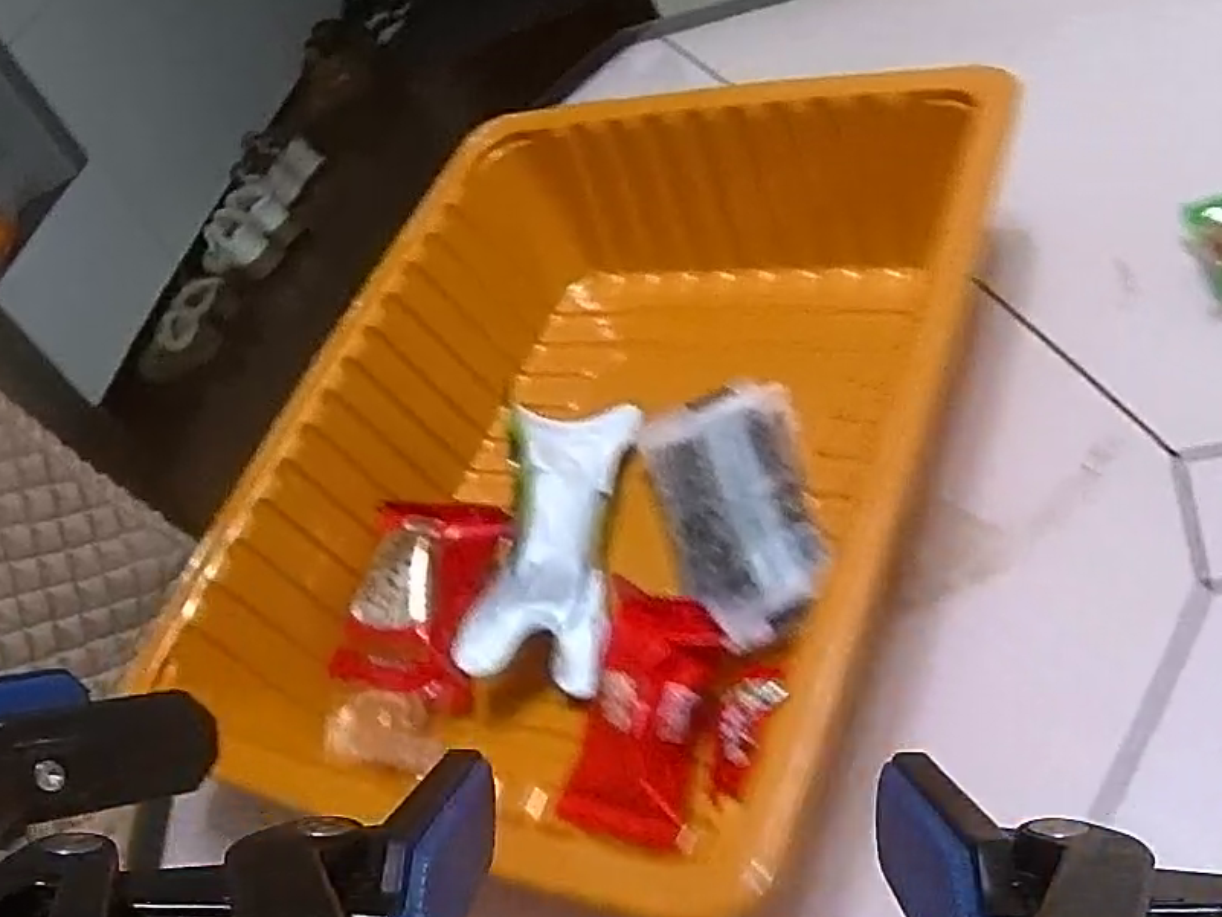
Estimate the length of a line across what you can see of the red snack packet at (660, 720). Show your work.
Physical size ≈ 2.8 cm
Opposite edges: (593, 703), (698, 730)
Size in pixels = √((698 − 593)² + (730 − 703)²) = 108 px
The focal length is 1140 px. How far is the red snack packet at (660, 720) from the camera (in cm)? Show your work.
Depth = focal length × physical size ÷ size in pixels = 1140 × 2.8 ÷ 108 = 29.6 cm
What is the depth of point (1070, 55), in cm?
44.0
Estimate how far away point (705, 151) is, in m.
0.392
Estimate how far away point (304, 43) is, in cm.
265.8
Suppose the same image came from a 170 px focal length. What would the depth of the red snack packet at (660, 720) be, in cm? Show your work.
Depth = focal length × physical size ÷ size in pixels = 170 × 2.8 ÷ 108 = 4.4 cm
